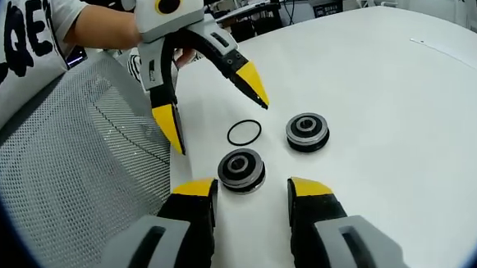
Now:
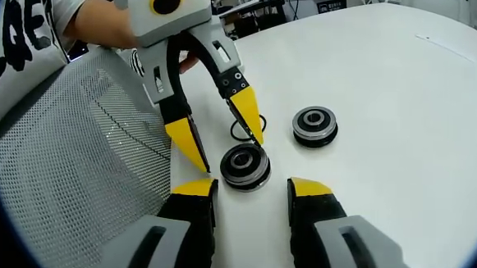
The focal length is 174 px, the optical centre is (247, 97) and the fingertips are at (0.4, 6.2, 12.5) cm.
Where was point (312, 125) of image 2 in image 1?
[304, 131]
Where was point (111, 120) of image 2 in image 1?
[111, 126]
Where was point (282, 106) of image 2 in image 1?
[278, 111]
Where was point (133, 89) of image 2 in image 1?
[130, 94]
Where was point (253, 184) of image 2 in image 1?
[249, 187]
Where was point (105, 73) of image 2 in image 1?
[103, 78]
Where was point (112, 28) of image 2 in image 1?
[112, 32]
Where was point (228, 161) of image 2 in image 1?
[225, 165]
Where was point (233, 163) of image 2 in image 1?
[230, 167]
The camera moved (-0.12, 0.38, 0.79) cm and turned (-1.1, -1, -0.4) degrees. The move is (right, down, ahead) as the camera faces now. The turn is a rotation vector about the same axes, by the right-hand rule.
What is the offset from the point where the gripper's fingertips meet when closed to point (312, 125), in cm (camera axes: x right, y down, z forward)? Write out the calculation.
Same point in image 1: (304, 131)
Lens distortion: small
With the camera's turn undone = (304, 131) rotated by (1.1, 1, 0.4) degrees = (307, 128)
Shift in x = 307 - 312 = -5 px, too small to triangulate
Depth by eye ≈ 14.5 cm
Right of the camera ≈ 5.8 cm
Down from the camera ≈ 2.5 cm
From the fingertips = (right, down, depth) - fingertips = (5.8, 2.5, 14.5) - (0.4, 6.2, 12.5) = (5.4, -3.7, 2.0) cm
Between the fingers? no
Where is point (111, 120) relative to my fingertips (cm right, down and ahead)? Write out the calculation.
Same point in image 1: (111, 126)
Lens distortion: too large to triangulate
Depth by eye ≈ 17.1 cm
Right of the camera ≈ -17.3 cm
Down from the camera ≈ 3.0 cm
From the fingertips = (right, down, depth) - fingertips = (-17.3, 3.0, 17.1) - (0.4, 6.2, 12.5) = (-17.7, -3.2, 4.6) cm
Between the fingers? no
